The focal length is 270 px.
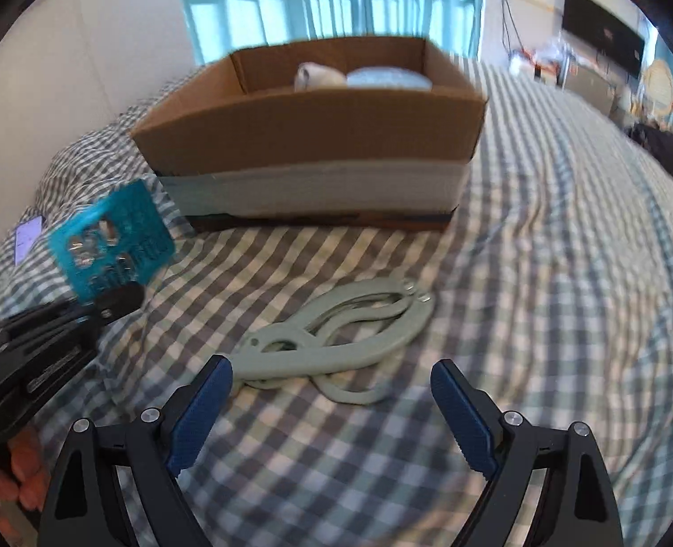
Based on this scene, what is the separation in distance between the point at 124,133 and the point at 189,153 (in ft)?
1.47

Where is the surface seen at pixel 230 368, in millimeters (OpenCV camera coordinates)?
(-44, 40, 105)

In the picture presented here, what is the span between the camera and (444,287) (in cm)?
16.1

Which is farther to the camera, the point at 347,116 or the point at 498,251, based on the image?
the point at 498,251

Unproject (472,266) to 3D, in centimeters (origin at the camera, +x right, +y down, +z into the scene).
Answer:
(8.7, -0.5, 16.2)

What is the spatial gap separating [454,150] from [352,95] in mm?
63

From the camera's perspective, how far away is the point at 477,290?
0.15 metres

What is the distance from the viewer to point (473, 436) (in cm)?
6.7

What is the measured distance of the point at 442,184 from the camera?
0.15 metres

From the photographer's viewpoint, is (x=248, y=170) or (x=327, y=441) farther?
(x=248, y=170)

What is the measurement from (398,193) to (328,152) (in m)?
0.05

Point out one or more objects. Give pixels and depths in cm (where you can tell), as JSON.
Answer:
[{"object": "open cardboard box", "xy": [311, 132], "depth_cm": 12.9}, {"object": "phone", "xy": [27, 239]}]

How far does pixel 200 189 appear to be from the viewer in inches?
6.51

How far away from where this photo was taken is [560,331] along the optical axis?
122 mm

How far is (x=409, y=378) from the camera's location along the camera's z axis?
12.8 centimetres

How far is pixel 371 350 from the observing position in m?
0.13

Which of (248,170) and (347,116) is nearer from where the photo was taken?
(347,116)

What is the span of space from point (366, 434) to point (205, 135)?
0.18 metres
